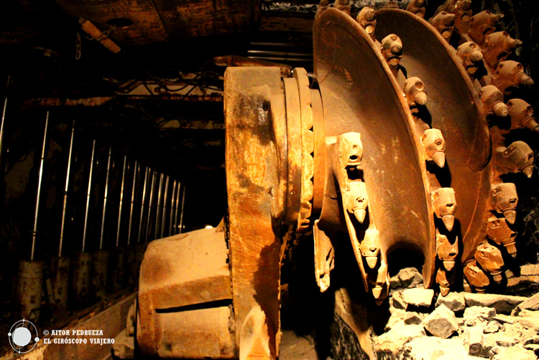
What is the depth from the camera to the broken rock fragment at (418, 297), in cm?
149.9
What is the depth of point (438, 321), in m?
1.391
